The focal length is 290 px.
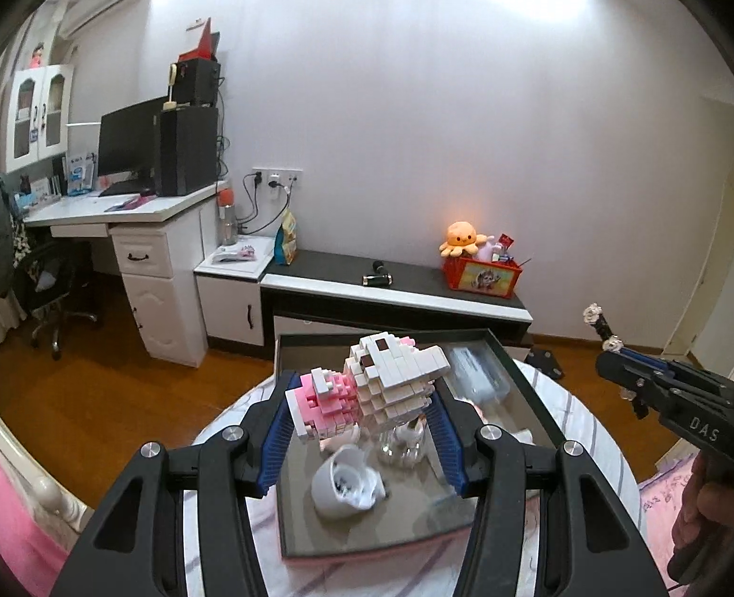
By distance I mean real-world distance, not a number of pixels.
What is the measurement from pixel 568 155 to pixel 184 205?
5.812 ft

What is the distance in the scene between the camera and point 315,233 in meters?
1.37

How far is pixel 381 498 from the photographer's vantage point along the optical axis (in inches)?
8.61

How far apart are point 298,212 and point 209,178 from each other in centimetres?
46.1

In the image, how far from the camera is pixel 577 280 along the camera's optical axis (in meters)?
1.46

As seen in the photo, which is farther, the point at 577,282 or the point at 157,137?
the point at 577,282

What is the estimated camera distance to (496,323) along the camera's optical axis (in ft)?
3.87

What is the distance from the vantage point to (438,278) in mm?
1350

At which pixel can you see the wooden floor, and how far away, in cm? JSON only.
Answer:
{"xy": [129, 369], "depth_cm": 102.5}

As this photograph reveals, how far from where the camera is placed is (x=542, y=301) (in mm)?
1545

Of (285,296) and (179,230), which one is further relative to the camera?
(285,296)

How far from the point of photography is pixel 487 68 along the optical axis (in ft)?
3.07

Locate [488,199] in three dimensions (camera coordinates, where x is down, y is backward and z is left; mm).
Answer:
(-476, -1268, -590)

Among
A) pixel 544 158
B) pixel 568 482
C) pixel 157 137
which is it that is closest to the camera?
pixel 568 482

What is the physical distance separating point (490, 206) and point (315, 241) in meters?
0.88

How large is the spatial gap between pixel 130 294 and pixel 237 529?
1311 millimetres

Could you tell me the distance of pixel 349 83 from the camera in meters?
1.01

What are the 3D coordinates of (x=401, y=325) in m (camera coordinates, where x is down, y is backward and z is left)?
(0.111, -1.184, -0.142)

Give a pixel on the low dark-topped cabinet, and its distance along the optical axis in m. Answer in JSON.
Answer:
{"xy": [404, 284], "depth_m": 1.248}

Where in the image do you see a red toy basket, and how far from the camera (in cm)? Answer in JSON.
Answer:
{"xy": [482, 274], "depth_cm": 123.0}
